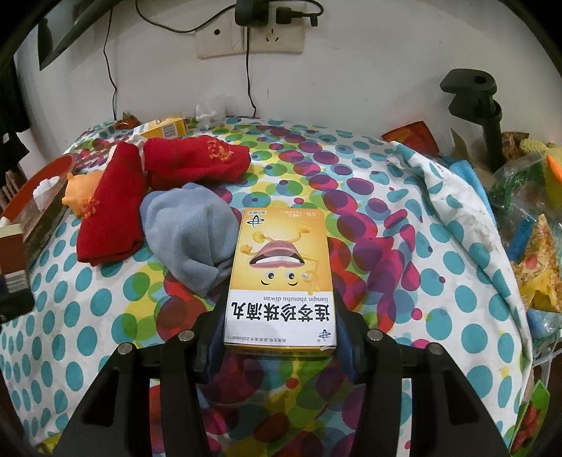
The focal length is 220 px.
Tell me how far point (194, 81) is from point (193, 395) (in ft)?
1.327

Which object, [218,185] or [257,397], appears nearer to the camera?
[257,397]

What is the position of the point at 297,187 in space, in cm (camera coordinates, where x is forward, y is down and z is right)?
(19.6, -4.8, 1.6)

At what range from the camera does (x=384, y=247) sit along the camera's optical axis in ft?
0.463

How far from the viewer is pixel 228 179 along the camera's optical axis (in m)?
0.194

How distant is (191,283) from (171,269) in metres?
0.016

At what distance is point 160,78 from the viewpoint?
0.273 meters

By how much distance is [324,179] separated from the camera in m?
0.204

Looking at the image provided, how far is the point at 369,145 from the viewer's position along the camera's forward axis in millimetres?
260

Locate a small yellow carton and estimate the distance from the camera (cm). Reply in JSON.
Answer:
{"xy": [163, 128], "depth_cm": 25.6}

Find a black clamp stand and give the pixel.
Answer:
[488, 116]

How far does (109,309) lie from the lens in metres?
0.115

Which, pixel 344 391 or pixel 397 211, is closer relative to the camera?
pixel 344 391

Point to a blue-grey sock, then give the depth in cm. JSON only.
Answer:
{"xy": [190, 239], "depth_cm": 10.8}

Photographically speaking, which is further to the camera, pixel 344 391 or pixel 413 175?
pixel 413 175

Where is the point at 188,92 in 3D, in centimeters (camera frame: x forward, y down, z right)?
(29.3, -25.8, -16.3)

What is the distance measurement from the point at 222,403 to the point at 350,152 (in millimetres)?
275

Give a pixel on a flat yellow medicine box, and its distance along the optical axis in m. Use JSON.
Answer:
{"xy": [281, 281], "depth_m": 0.103}

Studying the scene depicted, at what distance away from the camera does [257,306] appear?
9.5 cm

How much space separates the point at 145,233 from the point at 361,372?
0.519 feet

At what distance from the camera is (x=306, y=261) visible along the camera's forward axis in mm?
110
